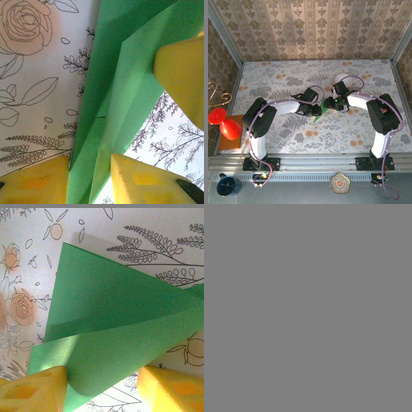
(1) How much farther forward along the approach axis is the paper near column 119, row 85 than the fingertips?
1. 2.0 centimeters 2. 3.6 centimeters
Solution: 1.
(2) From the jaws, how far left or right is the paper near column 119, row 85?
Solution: right by 1.7 centimeters
